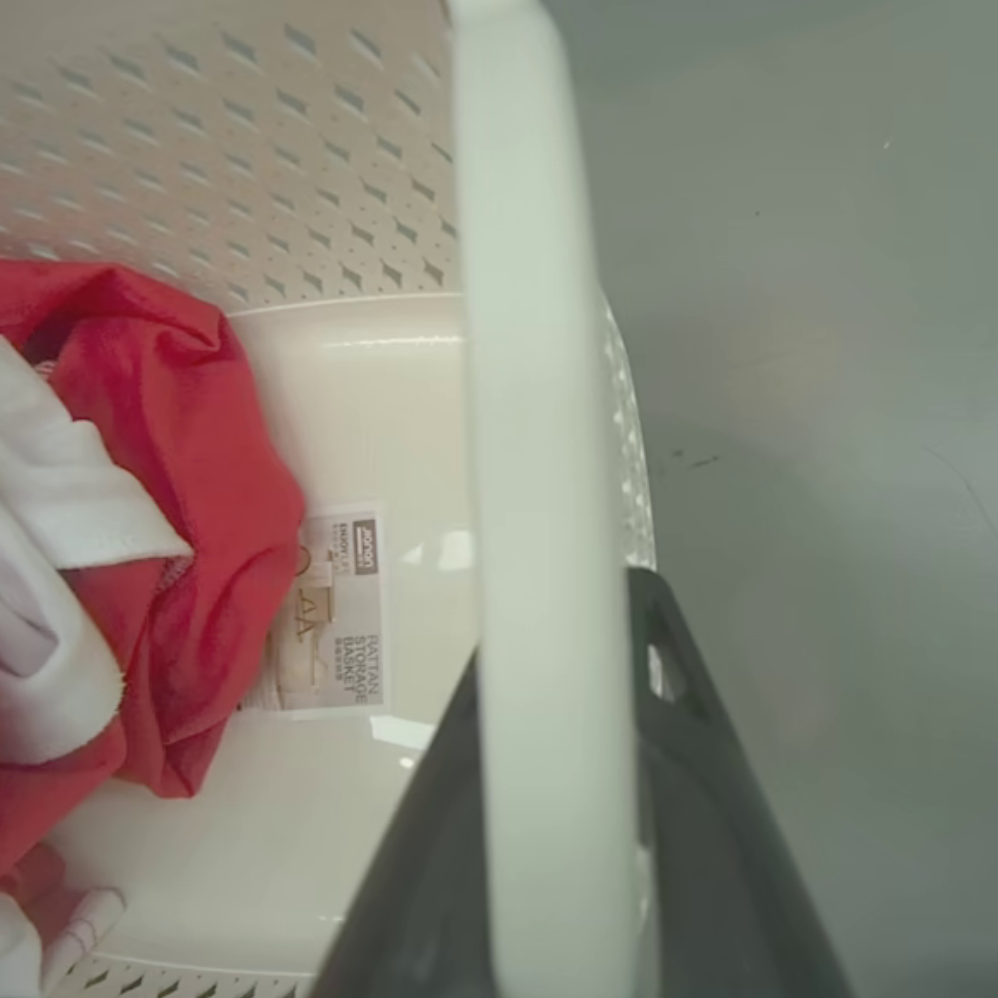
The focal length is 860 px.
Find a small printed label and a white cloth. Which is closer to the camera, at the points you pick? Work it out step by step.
Small printed label: at (339, 608), depth ≈ 23.4 cm
White cloth: at (14, 522), depth ≈ 19.0 cm
Depths: 19.0 < 23.4
Closer: white cloth
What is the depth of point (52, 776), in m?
0.20
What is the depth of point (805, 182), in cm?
34.0
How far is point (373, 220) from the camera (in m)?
0.20
